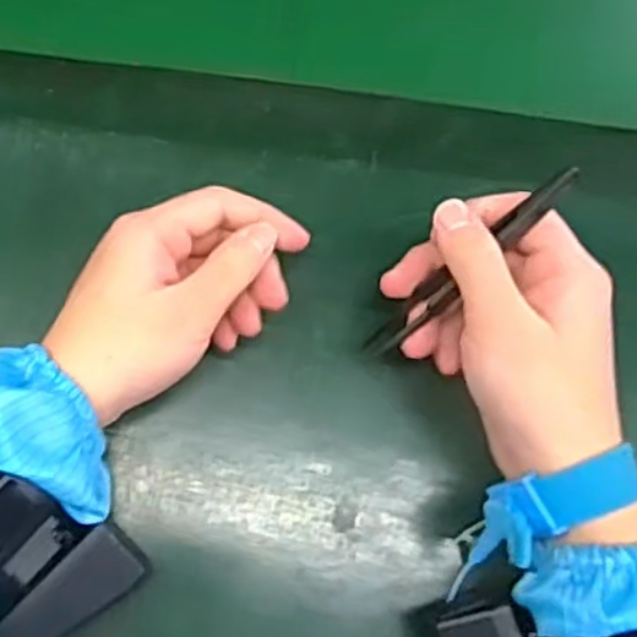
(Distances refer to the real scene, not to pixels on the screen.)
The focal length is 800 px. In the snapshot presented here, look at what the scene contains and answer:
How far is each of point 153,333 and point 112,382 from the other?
1.01 inches

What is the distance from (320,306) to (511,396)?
0.322ft

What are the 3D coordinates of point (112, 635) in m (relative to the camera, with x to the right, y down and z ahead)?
(-0.092, 0.140, 0.353)

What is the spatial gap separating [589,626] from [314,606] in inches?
4.40

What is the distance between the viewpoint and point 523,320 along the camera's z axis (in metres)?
0.346

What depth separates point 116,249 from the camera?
1.063 feet

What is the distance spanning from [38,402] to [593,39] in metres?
0.720

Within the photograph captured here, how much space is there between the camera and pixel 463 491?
0.391m

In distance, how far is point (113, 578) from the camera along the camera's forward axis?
0.327m

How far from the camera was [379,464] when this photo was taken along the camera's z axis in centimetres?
38.5

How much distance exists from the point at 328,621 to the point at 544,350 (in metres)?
0.151

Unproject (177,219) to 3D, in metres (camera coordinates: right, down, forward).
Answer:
(-0.060, -0.042, 0.333)

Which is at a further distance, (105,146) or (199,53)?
(199,53)

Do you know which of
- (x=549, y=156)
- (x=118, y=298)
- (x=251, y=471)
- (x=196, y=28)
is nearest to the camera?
(x=118, y=298)

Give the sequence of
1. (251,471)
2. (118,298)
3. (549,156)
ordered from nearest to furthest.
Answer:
(118,298) < (251,471) < (549,156)

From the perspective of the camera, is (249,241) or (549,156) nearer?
(249,241)

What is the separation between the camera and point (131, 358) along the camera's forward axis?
1.030 feet

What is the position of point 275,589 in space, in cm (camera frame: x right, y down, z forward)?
(-2.2, 12.0, 37.0)

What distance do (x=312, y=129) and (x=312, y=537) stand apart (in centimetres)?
19.9

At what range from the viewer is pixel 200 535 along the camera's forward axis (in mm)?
362

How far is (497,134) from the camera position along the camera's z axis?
1.416 feet

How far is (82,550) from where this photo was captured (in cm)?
31.9
